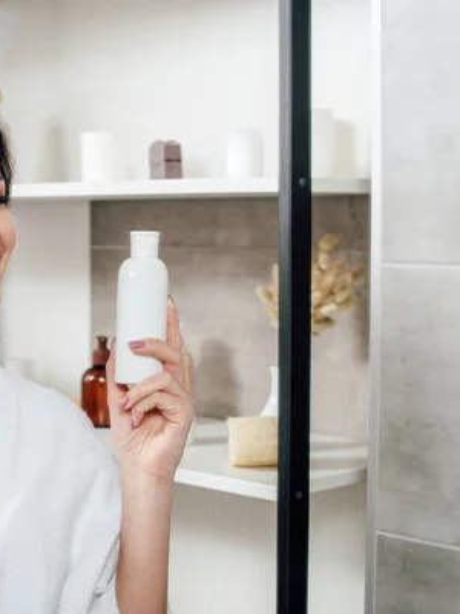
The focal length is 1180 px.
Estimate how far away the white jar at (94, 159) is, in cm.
195.0
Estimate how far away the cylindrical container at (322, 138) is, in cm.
139.8
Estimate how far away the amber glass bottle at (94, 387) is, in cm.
199.7
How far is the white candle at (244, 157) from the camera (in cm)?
174.2
